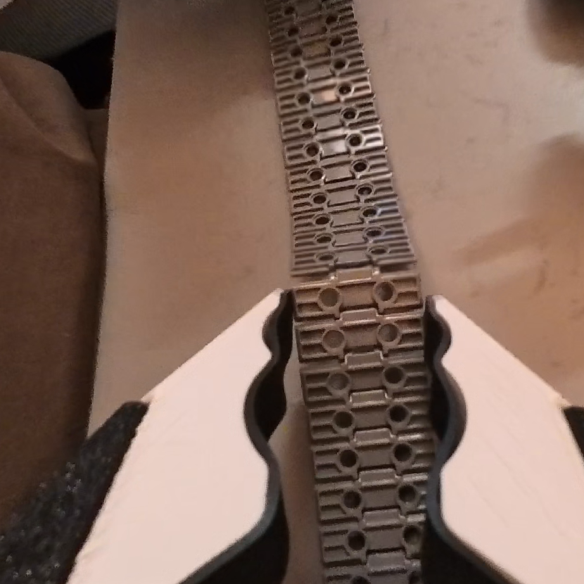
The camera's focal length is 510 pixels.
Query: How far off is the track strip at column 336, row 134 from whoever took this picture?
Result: approximately 19.7 centimetres
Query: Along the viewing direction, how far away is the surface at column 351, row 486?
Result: approximately 14.0 centimetres
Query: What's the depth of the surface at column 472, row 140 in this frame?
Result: approximately 17.8 centimetres
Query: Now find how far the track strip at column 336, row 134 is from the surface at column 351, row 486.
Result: approximately 12.7 centimetres
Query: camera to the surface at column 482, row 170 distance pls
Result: approximately 17.2 centimetres
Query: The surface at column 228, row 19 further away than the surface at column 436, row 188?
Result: yes
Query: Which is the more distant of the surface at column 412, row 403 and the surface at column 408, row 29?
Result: the surface at column 408, row 29
